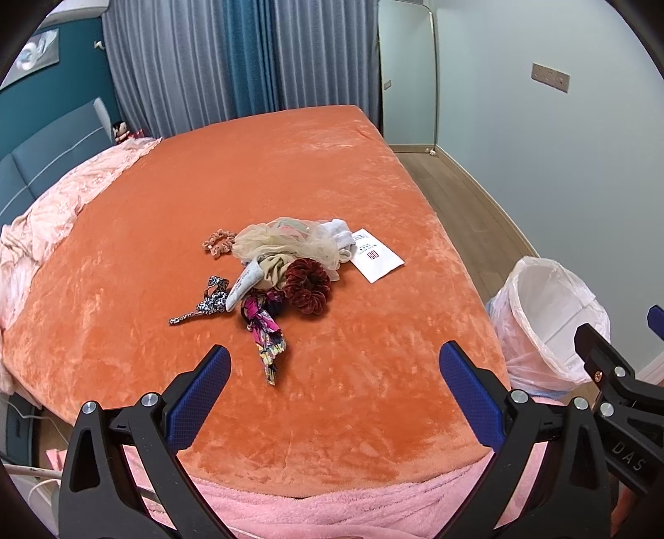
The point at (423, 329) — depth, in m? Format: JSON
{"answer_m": 0.331}

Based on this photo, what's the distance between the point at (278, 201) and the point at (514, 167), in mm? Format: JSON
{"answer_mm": 1312}

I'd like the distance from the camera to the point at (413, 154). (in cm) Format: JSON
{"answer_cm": 198.2}

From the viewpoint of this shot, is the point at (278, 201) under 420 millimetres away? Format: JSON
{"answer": false}

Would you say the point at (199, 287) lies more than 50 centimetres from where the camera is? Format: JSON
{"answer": false}

